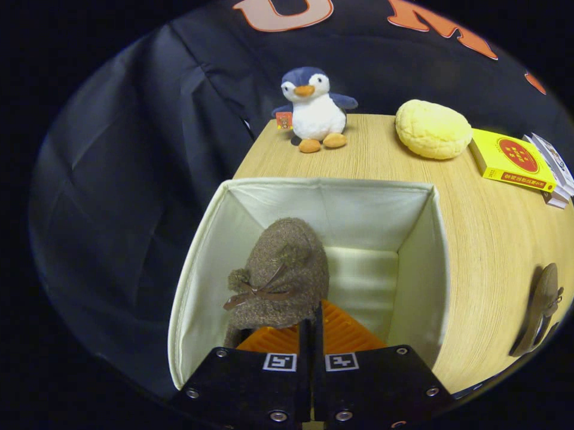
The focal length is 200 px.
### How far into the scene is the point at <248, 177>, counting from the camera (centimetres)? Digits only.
47.0

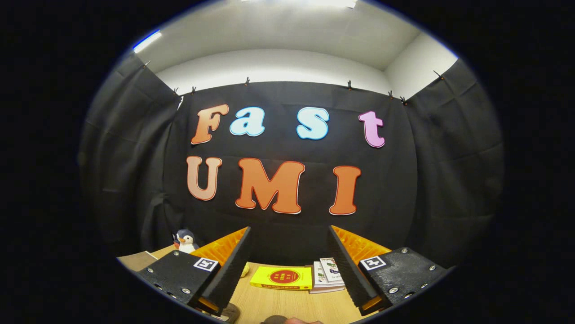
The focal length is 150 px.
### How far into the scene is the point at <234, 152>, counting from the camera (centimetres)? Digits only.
88.0

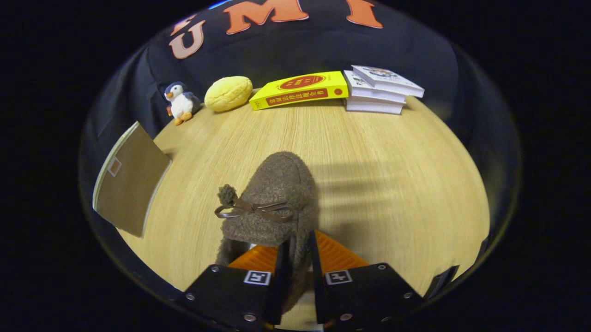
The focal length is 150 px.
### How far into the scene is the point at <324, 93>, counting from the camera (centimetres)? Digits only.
30.8

